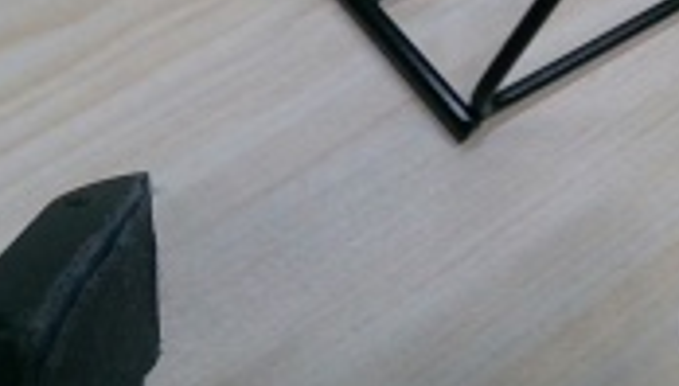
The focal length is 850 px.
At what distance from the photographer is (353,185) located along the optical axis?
144 mm

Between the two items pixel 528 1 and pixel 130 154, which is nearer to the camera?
pixel 130 154

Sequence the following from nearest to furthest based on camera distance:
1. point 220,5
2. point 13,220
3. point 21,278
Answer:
point 21,278 → point 13,220 → point 220,5

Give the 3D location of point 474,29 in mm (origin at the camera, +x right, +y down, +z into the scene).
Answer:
(26, -32, 162)

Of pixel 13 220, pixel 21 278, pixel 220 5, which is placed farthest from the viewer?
pixel 220 5

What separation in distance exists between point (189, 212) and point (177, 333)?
0.82 inches

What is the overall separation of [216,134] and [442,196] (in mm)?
41

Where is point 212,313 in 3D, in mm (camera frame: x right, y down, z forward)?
(-20, 19, 132)

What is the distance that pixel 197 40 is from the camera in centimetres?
15.6

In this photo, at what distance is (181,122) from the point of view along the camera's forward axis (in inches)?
5.84

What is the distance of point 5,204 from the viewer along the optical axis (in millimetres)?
140

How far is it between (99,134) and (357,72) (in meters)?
0.047

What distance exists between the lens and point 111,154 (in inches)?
5.70

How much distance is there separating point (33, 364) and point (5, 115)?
3.66 inches

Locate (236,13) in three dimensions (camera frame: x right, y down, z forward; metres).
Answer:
(-0.020, -0.034, 0.160)

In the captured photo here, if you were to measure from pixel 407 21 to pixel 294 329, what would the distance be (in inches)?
2.58

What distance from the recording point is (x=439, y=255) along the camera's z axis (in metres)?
0.138

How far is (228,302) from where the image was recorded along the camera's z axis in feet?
0.437

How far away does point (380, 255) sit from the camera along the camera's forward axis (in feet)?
0.453

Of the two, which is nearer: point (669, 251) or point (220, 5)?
point (669, 251)

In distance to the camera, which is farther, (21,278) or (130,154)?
(130,154)

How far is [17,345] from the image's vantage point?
0.065 metres

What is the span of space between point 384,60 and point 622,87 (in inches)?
1.76
